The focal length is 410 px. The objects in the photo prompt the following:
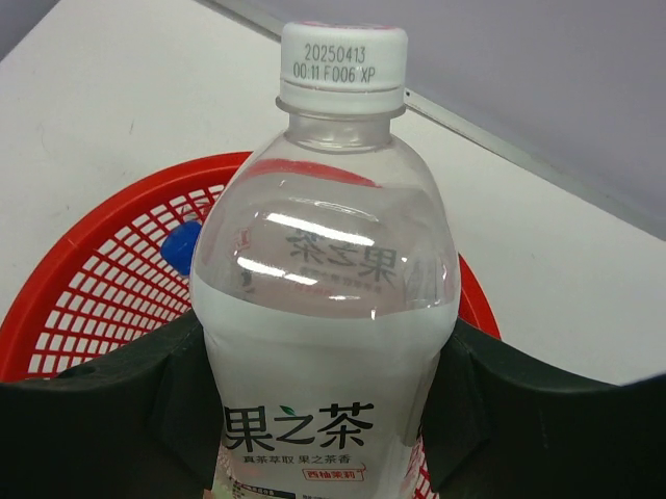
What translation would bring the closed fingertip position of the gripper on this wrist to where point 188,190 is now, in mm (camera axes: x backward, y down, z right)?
(-79, -51, -76)

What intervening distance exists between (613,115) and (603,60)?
0.207ft

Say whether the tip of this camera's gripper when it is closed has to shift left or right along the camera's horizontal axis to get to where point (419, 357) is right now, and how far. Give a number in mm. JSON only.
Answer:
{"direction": "right", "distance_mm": 22}

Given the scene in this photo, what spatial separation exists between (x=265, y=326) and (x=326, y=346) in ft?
0.049

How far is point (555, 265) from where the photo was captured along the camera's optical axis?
0.437m

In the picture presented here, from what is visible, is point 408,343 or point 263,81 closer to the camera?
point 408,343

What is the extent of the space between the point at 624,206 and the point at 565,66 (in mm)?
197

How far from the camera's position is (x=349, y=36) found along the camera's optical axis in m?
0.100

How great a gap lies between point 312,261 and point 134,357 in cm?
4.6

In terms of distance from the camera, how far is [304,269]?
10.3cm

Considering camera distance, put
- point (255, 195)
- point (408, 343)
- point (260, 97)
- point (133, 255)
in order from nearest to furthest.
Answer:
point (408, 343), point (255, 195), point (133, 255), point (260, 97)

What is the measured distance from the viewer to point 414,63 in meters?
0.469

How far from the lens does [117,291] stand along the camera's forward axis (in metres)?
0.248

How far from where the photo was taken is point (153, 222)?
249 millimetres

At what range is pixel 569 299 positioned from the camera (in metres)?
0.428

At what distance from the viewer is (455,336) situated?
0.326 feet

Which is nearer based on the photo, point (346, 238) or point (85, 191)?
point (346, 238)

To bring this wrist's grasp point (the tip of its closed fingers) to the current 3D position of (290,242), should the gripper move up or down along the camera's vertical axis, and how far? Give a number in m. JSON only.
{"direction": "up", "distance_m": 0.020}

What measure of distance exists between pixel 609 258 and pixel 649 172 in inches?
3.77

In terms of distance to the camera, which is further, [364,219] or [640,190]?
[640,190]

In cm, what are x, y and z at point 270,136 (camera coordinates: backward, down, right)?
(-47.2, -12.9, -7.0)

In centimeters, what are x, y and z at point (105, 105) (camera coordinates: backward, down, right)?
(-48.0, -16.9, -26.6)

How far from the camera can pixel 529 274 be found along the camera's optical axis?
434 millimetres

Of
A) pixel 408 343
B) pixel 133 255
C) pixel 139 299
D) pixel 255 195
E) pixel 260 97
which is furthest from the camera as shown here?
pixel 260 97

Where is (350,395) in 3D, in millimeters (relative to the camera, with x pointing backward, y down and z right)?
(-102, 37, 5)

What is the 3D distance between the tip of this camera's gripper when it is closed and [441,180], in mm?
351

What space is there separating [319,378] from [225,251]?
0.041 m
